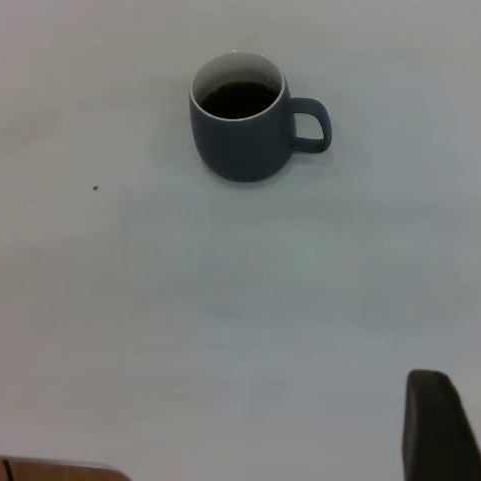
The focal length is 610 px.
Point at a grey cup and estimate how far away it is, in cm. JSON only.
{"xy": [242, 125], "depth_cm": 45.7}
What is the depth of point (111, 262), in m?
0.474
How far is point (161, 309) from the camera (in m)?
0.455
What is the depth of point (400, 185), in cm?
50.7
